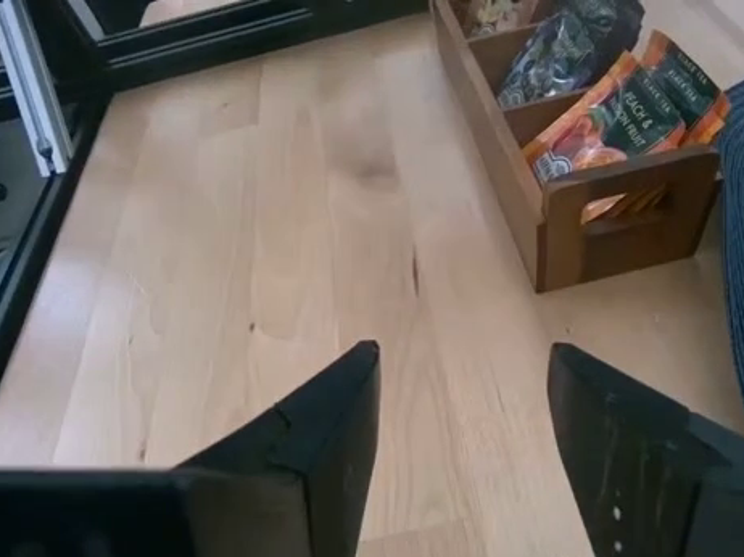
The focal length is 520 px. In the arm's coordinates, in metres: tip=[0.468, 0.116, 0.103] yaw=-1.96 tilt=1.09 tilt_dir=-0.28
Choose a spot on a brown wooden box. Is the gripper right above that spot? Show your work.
Brown wooden box: pixel (614, 200)
Spot straight below the gripper: (511, 536)
Gap right in the picture ≈ 0.059 m
Gap up in the picture ≈ 0.115 m
Picture right, in the arm's axes = (cos(yaw), sin(yaw)) = (cos(-1.96), sin(-1.96)) = (-0.379, -0.925)
Picture up, in the arm's axes = (-sin(yaw), cos(yaw)) = (0.925, -0.379)
Move = gap right × picture right + gap up × picture up = 0.059 × (-0.379, -0.925) + 0.115 × (0.925, -0.379) = (0.084, -0.098) m
Target = tip + move = (0.468, 0.116) + (0.084, -0.098) = (0.552, 0.018) m
Length of the move = √(0.084² + (-0.098)²) = 0.129 m
Lined up (within 0.02 m)? 0.129 ≥ 0.02, so no
